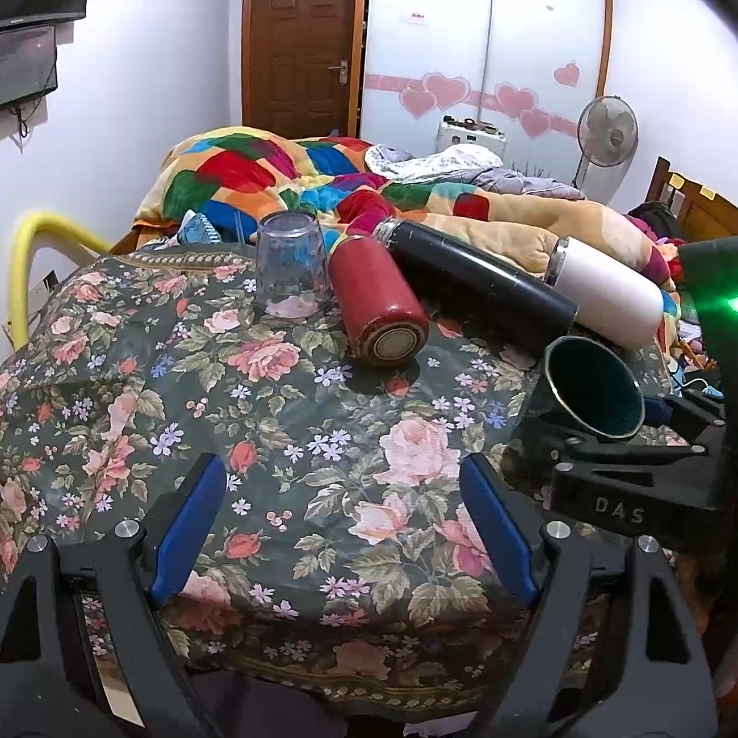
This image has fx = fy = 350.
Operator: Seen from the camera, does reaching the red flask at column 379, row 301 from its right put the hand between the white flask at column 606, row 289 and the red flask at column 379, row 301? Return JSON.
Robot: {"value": "yes"}
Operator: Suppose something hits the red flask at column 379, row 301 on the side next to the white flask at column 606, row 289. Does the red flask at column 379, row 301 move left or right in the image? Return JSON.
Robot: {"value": "left"}
